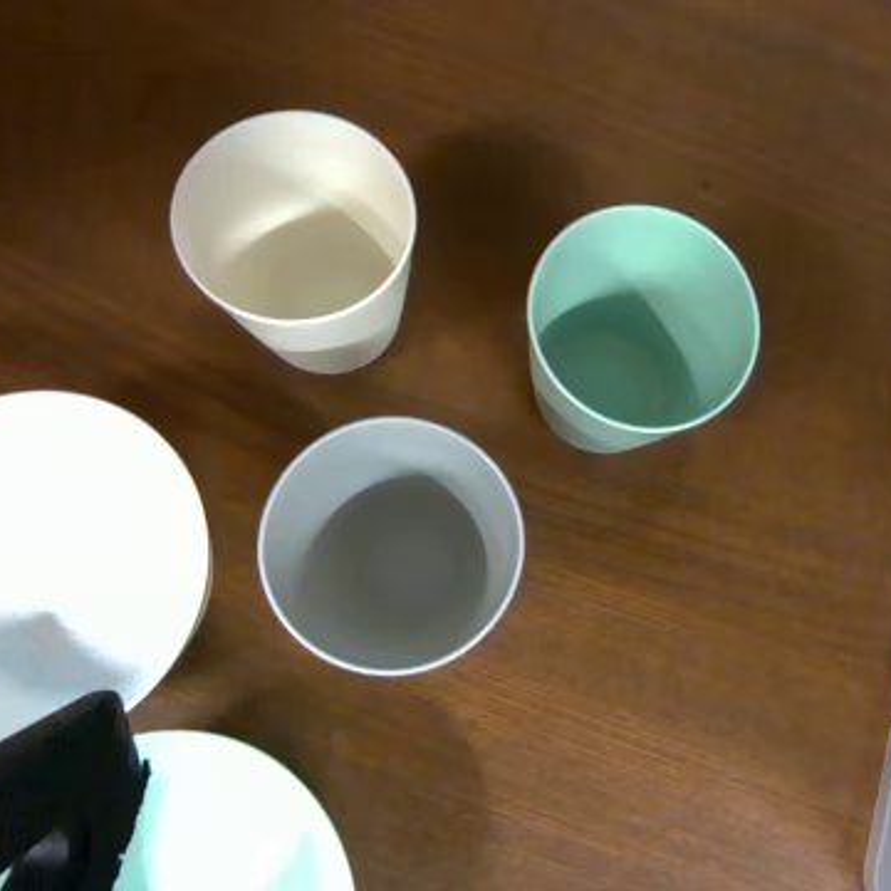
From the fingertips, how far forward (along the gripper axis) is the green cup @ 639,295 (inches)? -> 9.6in.
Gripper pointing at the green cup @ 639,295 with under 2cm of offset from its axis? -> No.
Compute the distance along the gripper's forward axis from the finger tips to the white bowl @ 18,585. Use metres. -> 0.180m.
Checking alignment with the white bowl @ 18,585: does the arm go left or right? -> Left.
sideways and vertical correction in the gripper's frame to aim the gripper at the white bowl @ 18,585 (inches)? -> Left 7.7in, then down 4.3in.
